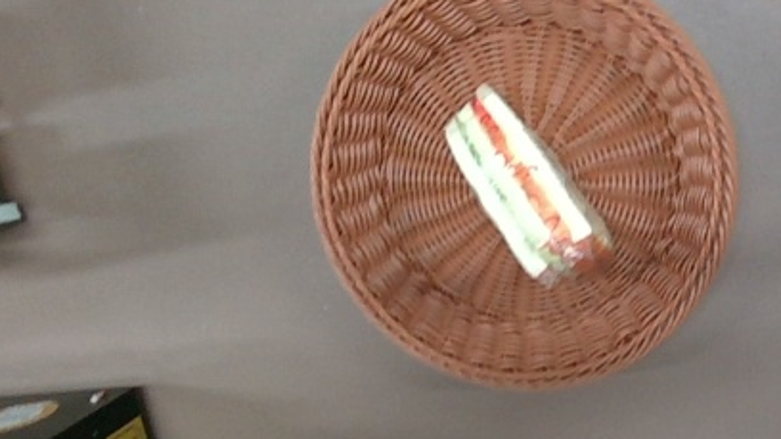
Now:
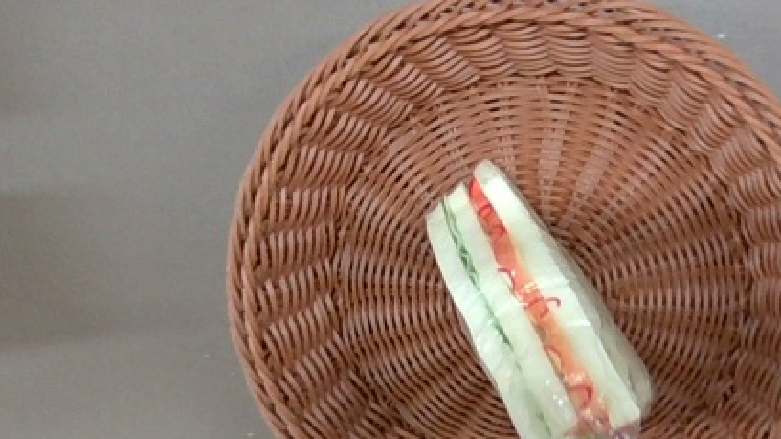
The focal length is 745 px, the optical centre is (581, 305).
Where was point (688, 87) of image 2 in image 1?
[618, 22]
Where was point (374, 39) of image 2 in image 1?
[403, 3]
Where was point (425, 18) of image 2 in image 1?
out of view
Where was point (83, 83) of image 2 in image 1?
[199, 54]
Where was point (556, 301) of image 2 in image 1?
[534, 168]
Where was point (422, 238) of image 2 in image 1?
[442, 146]
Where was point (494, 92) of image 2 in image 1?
[487, 38]
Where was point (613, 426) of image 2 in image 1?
[574, 240]
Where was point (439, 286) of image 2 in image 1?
[457, 180]
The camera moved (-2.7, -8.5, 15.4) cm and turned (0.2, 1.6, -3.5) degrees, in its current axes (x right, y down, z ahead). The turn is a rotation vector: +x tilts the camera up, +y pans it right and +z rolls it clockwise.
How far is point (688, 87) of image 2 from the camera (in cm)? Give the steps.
Match in image 1: (618, 22)
Lens distortion: small
Without the rotation = (618, 22) rotated by (-0.2, -1.6, 3.5) degrees = (614, 27)
Parallax in x = 614 - 688 = -74 px
Pixels from centre = 614 - 581 = 33 px
Depth = (focal length * move right - pixels from centre * move ahead) / parallax = (745 * (-2.7) - 33 * 15.4) / (-74) = (-2011.5 - 508.2) / (-74) = -2519.7 / (-74) = 34.0 cm
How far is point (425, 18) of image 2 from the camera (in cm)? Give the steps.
Match in image 1: out of view, so can't triangulate
Depth: about 31.9 cm
